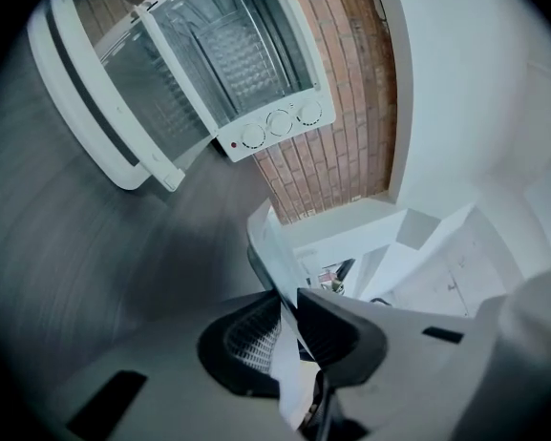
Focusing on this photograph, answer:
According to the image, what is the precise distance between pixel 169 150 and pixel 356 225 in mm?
853

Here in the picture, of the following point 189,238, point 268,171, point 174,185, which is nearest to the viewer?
point 174,185

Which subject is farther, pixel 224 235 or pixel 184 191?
pixel 224 235

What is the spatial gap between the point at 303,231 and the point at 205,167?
0.715 m

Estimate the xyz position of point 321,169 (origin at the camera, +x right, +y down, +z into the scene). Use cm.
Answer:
(22.5, -25.4, 67.0)

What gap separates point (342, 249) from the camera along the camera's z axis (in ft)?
2.945

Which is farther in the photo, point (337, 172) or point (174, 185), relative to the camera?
point (337, 172)

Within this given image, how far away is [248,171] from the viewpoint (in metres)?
0.475

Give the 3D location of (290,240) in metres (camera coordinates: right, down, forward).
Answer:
(0.093, 0.121, 0.880)

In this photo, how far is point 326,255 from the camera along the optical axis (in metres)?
0.929

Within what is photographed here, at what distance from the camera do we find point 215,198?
25.7 centimetres

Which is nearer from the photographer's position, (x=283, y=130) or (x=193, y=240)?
(x=193, y=240)

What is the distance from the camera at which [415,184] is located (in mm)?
593

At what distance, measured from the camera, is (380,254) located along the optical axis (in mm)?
1254

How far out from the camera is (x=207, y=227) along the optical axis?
8.43 inches

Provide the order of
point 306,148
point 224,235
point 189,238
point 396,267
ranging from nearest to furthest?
point 189,238 → point 224,235 → point 306,148 → point 396,267

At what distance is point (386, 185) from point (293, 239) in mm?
692

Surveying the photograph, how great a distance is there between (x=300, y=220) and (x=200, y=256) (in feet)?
2.633

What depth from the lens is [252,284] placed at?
0.274m

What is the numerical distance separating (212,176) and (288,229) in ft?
2.336

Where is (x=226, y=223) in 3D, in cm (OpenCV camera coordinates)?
(-9.2, 0.6, 26.7)

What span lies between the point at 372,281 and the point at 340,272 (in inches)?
40.83

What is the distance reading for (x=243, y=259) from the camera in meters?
0.279
